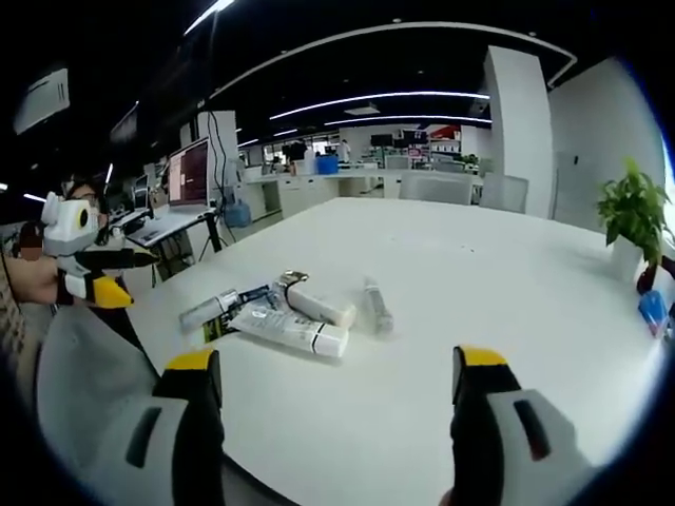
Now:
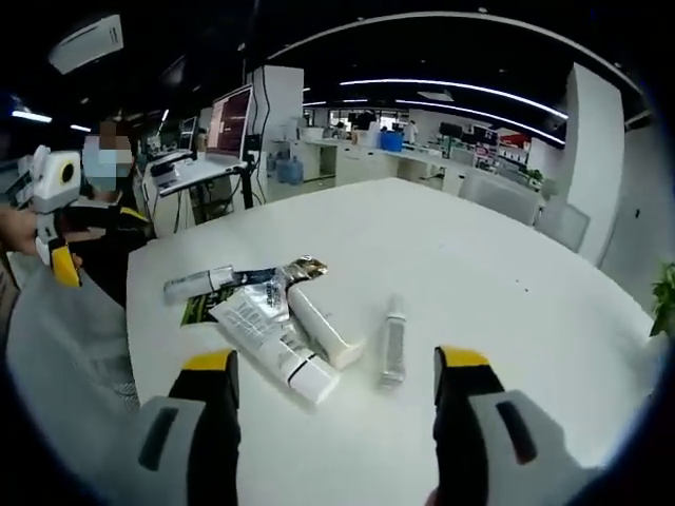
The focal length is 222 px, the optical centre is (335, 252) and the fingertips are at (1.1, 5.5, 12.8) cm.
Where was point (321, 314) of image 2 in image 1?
[317, 299]
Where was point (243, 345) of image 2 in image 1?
[266, 338]
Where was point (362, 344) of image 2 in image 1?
[353, 309]
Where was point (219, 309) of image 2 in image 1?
[237, 320]
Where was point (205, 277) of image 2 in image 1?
[214, 303]
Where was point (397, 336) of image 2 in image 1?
[377, 298]
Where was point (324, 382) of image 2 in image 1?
[337, 340]
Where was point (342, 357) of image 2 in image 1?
[344, 320]
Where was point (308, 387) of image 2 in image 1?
[328, 345]
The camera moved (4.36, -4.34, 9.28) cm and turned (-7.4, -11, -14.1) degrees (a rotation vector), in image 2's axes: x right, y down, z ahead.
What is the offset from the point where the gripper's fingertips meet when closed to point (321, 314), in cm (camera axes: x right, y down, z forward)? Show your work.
In image 1: (317, 299)
Lens distortion: small
Without the rotation = (317, 299) rotated by (7.4, 11, 14.1) degrees = (352, 269)
Shift in y = 269 - 314 = -45 px
Pixels from centre = 269 - 252 = 17 px
Depth = (focal length * move down - pixels from centre * move ahead) / shift = (222 * (-4.34) - 17 * 9.28) / (-45) = (-963.48 - 157.76) / (-45) = -1121.24 / (-45) = 24.9 cm
Right of the camera = (x - centre x) * depth / focal length = (321 - 335) * 24.9 / 222 = -1.6 cm
Down from the camera = (y - centre y) * depth / focal length = (314 - 252) * 24.9 / 222 = 7.0 cm
From the fingertips = (right, down, depth) - fingertips = (-1.6, 7.0, 24.9) - (1.1, 5.5, 12.8) = (-2.7, 1.5, 12.1) cm
Is that point where the fingertips would close? no
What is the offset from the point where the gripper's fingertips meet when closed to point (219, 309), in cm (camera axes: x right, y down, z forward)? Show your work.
In image 1: (237, 320)
Lens distortion: noticeable, but triangulation still works here
Without the rotation = (237, 320) rotated by (7.4, 11, 14.1) degrees = (277, 268)
Shift in x = 277 - 219 = 58 px
Pixels from centre = 277 - 335 = -58 px
Depth = (focal length * move right - pixels from centre * move ahead) / shift = (222 * 4.36 - (-58) * 9.28) / 58 = (967.92 - (-538.24)) / 58 = 1506.16 / 58 = 26.0 cm
Right of the camera ~ -15.3 cm
Down from the camera ~ 7.6 cm
From the fingertips = (right, down, depth) - fingertips = (-15.3, 7.6, 26.0) - (1.1, 5.5, 12.8) = (-16.4, 2.1, 13.2) cm
Is that point where the fingertips would close? no
